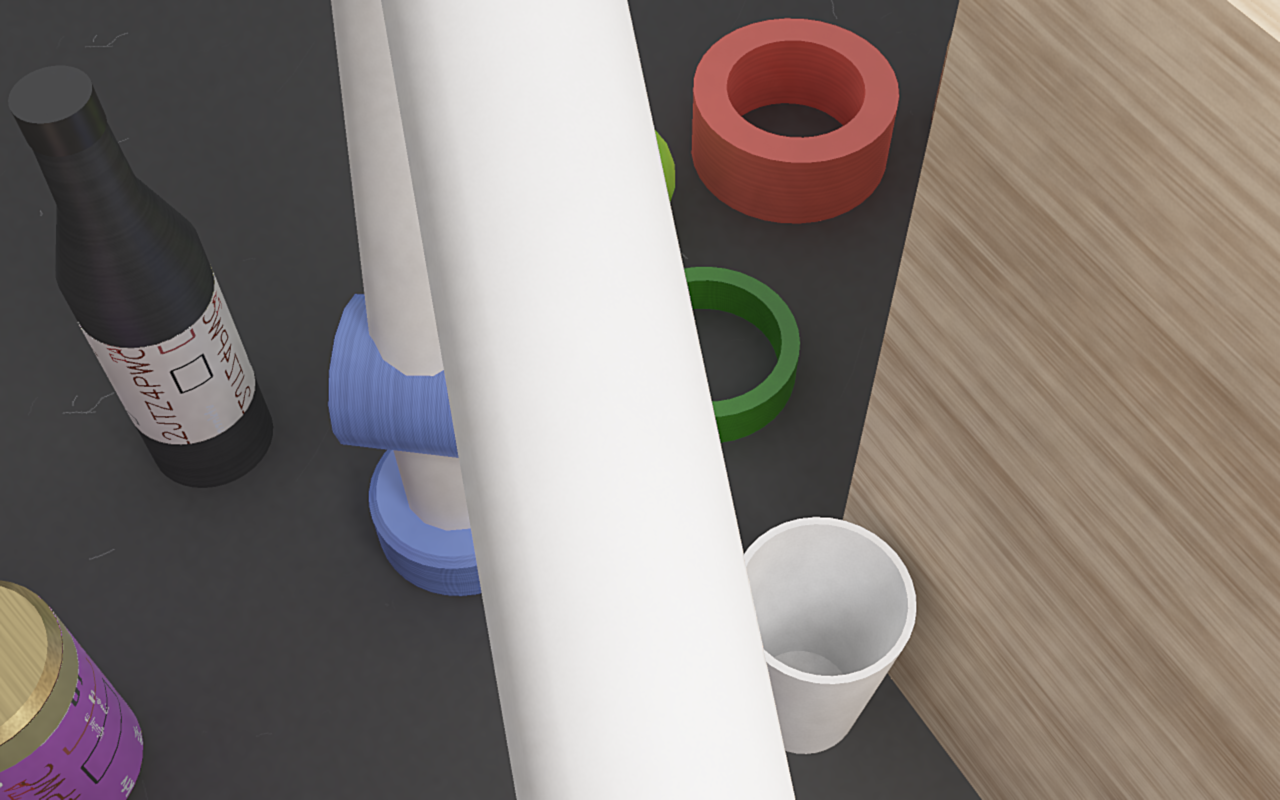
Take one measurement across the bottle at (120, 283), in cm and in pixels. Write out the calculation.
True span: about 5.9 cm
Edge pixels: (71, 310), (199, 240)
Apparent span = sqrt((199 - 71)^2 + (310 - 240)^2) = 146 px
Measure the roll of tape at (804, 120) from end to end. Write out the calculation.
True span: about 10.7 cm
Edge pixels: (693, 117), (893, 124)
Apparent span = sqrt((893 - 693)^2 + (124 - 117)^2) = 200 px
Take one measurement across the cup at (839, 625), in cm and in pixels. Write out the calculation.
True span: about 8.1 cm
Edge pixels: (817, 518), (858, 715)
Apparent span = sqrt((858 - 817)^2 + (715 - 518)^2) = 201 px
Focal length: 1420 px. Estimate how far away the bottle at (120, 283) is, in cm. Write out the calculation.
Distance = focal length * true span / apparent span = 1420 * 5.9 / 146 = 57.4 cm
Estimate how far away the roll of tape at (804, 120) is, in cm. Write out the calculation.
Distance = focal length * true span / apparent span = 1420 * 10.7 / 200 = 76.0 cm
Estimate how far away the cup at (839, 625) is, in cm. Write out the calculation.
Distance = focal length * true span / apparent span = 1420 * 8.1 / 201 = 57.2 cm
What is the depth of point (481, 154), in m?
0.253
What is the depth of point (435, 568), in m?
0.632
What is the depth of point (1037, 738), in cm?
52.8
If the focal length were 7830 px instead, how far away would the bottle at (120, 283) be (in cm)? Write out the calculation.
Distance = focal length * true span / apparent span = 7830 * 5.9 / 146 = 316.4 cm
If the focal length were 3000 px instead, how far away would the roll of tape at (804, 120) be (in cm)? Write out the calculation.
Distance = focal length * true span / apparent span = 3000 * 10.7 / 200 = 160.5 cm
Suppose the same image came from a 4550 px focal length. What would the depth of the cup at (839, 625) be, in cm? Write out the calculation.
Distance = focal length * true span / apparent span = 4550 * 8.1 / 201 = 183.4 cm
